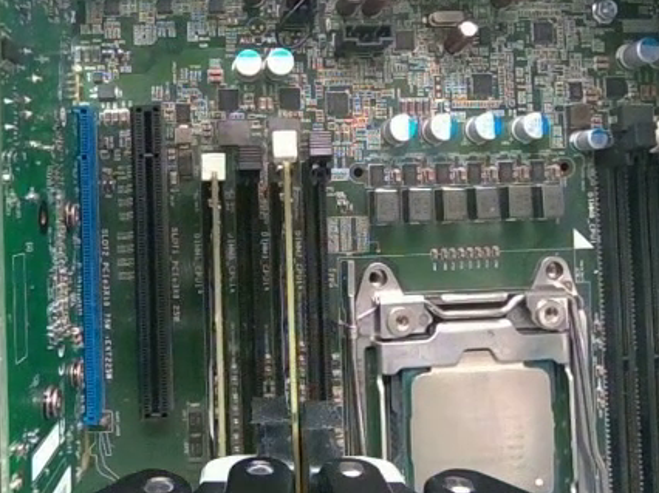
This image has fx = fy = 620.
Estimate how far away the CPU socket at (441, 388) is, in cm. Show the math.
Actual size: about 7.6 cm
Opposite edges: (349, 390), (591, 385)
Size in pixels = sqrt((591 - 349)^2 + (390 - 385)^2) = 242 px
Distance from the camera = focal length * actual size / size in pixels = 620 * 7.6 / 242 = 19.5 cm
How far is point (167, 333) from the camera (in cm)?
18.0
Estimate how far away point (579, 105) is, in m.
0.191
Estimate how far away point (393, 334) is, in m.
0.182
